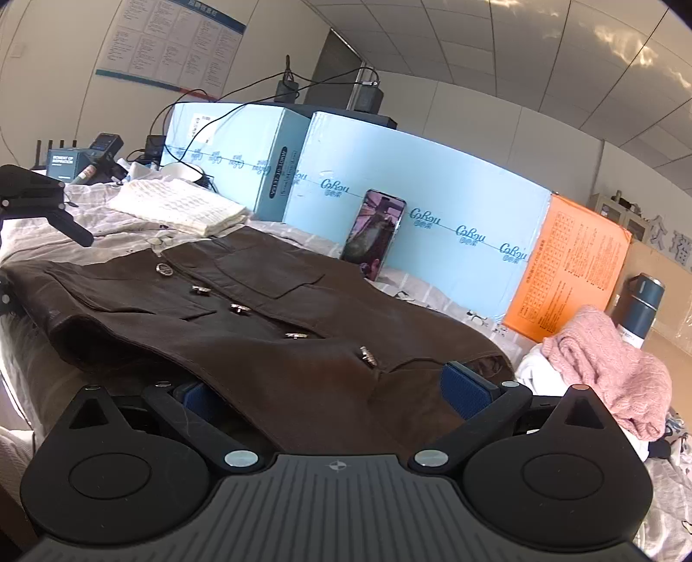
lens-to-surface at column 550, row 76 distance (cm) ... 211
the surface at column 295, row 12/the surface at column 74, row 234 closer to camera ... surface at column 74, row 234
depth reading for the surface at column 501, row 198 (cm) ... 51
